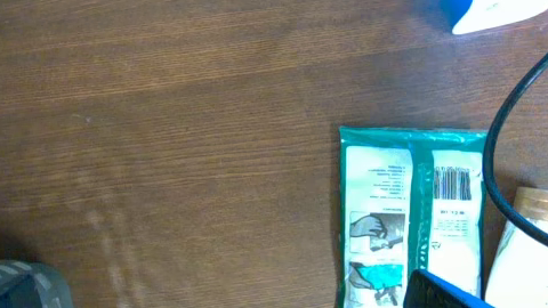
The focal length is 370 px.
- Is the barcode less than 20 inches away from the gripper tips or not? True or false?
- True
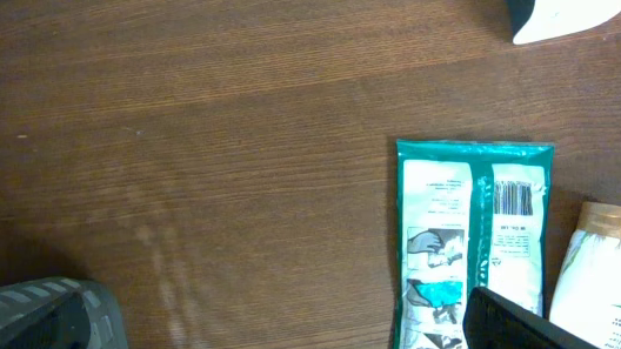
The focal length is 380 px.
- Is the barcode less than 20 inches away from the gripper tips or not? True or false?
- True
